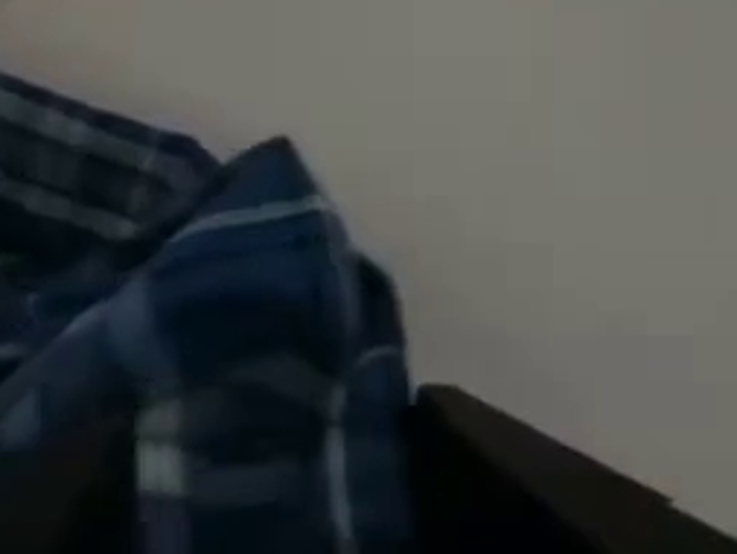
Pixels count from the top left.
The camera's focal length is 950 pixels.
Measure the straight-line distance from the surface at (633, 290) to the surface at (648, 310). Answer in centimetres. approximately 0.5 cm
Please compute the straight-line distance between the surface at (549, 228) and the surface at (345, 94). Answer in centimetres. approximately 5.5 cm
i need the depth for the surface at (648, 310)
Answer in centimetres. approximately 22.0 cm
